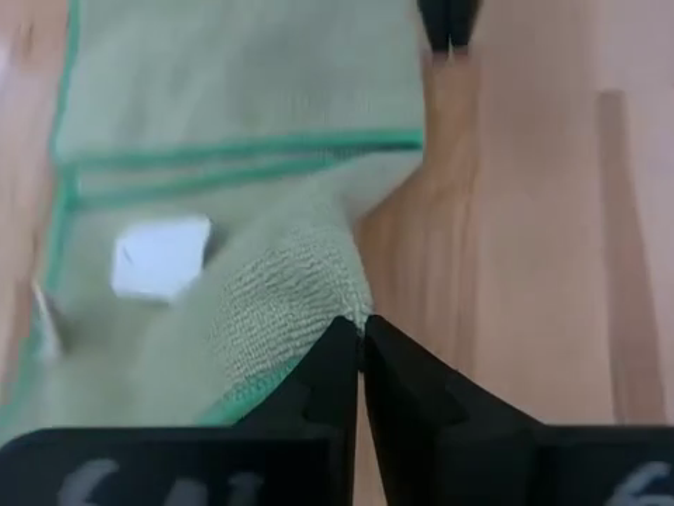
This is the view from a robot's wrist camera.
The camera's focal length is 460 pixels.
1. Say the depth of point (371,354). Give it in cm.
approximately 9.0 cm
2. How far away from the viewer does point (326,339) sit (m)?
approximately 0.090 m
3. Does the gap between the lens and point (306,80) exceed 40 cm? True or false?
false
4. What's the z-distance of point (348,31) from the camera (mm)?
approximately 212 mm
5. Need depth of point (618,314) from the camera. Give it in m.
approximately 0.161 m
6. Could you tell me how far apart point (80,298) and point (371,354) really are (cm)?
approximately 17.0 cm
